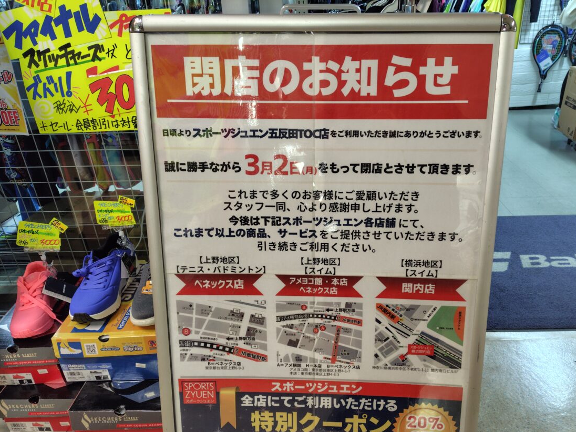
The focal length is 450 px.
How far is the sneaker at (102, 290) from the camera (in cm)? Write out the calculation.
Edge pixels: (92, 252), (92, 321)
Physical size across the line of sight ≈ 16.7 cm
Size in pixels = 321 - 252 = 69 px
Depth = focal length · physical size / size in pixels = 450 · 16.7 / 69 = 108.9 cm
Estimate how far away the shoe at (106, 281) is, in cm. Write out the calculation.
Edge pixels: (91, 253), (91, 321)
Physical size across the line of sight ≈ 16.7 cm
Size in pixels = 321 - 253 = 68 px
Depth = focal length · physical size / size in pixels = 450 · 16.7 / 68 = 110.5 cm
